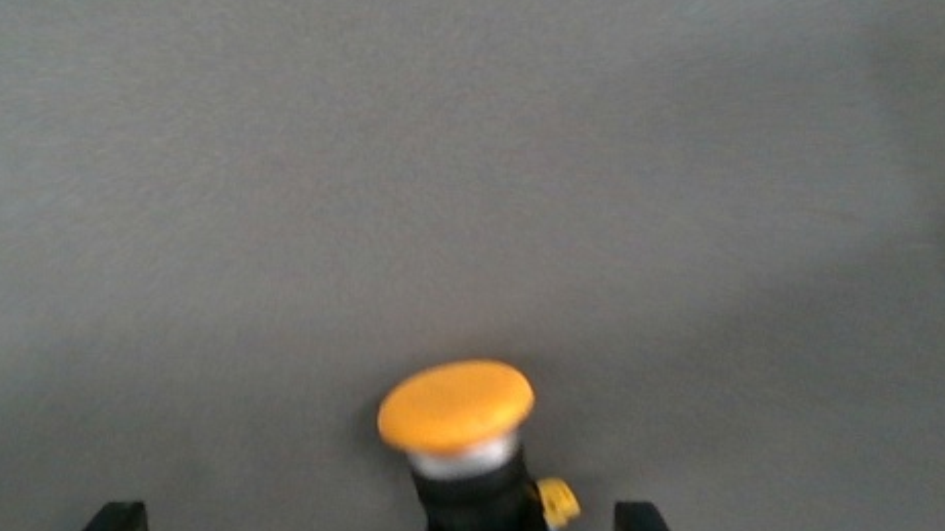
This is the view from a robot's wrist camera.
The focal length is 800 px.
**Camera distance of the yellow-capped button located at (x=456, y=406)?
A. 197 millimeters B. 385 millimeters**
A.

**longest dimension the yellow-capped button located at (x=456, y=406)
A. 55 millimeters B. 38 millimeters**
B.

